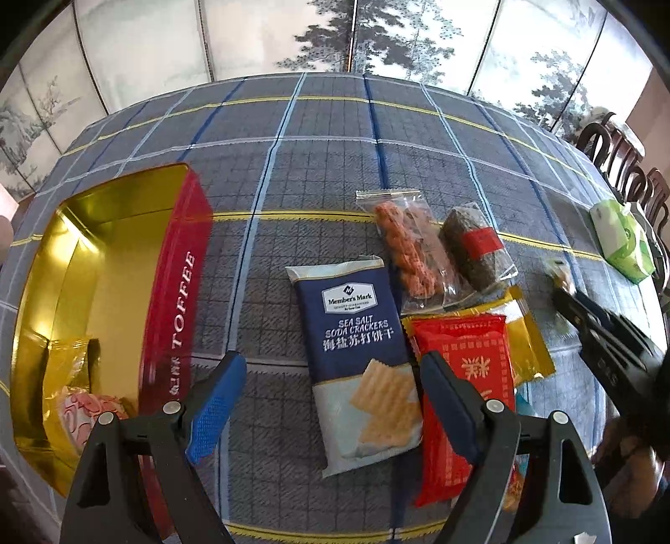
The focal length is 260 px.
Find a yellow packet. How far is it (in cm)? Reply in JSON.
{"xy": [529, 355], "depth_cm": 12.8}
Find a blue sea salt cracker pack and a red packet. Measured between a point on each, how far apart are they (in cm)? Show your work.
Blue sea salt cracker pack: pixel (364, 388), depth ≈ 12.3 cm
Red packet: pixel (473, 346), depth ≈ 12.3 cm
Difference in the image plane ≈ 6.4 cm
Depth difference = 12.3 − 12.3 = 0.0 cm
Distance = √(difference in the image plane² + depth difference²) = √(6.4² + 0.0²) = 6.4 cm
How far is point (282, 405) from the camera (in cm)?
13.2
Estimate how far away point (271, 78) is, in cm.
31.9
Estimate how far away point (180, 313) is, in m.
0.13
